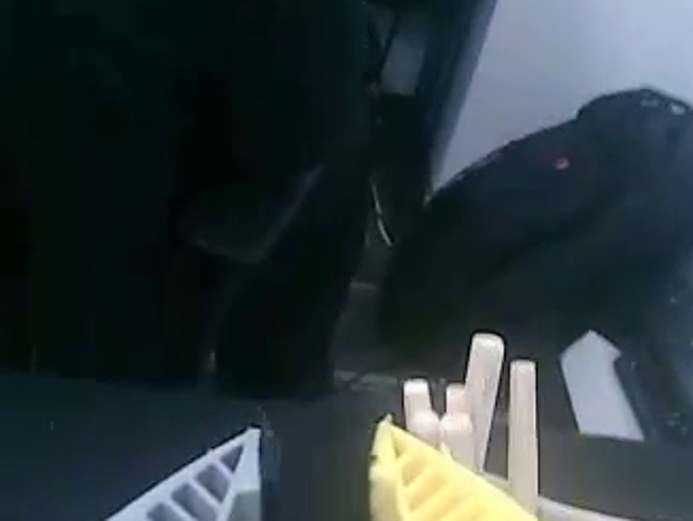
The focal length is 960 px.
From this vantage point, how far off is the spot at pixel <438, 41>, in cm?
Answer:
164.8 cm
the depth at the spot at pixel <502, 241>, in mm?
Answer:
1218 mm
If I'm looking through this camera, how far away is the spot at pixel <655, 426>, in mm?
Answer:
1078 mm
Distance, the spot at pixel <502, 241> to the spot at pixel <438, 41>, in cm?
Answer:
55.3 cm
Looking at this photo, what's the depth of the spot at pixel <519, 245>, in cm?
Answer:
121.3 cm
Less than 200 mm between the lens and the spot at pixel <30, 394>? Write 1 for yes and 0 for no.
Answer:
0
